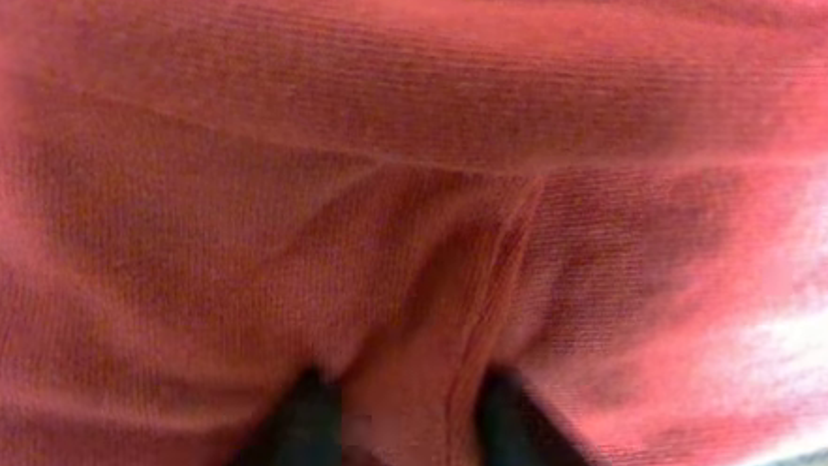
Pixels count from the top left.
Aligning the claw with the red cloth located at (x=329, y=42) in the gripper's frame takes 0.009 meters left and 0.054 meters up.
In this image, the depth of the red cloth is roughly 0.080 meters.
